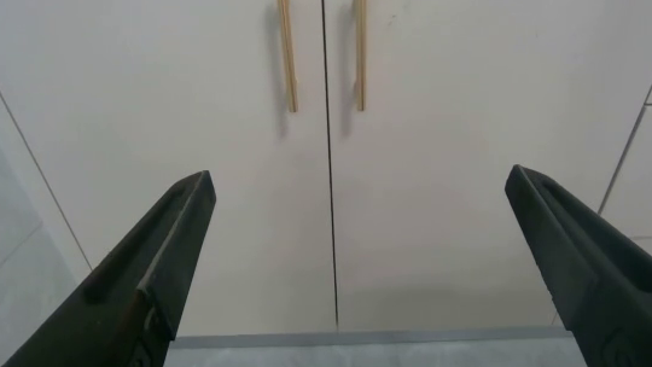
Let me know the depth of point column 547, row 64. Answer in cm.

Looks like 45.6 cm.

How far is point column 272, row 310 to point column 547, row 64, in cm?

I'd say 55.3 cm.

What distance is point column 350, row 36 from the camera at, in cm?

Somewhere near 44.0 cm.

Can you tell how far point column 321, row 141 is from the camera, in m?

0.509 m from the camera.

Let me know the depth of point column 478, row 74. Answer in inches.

18.2 in.

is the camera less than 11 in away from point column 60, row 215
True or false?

False

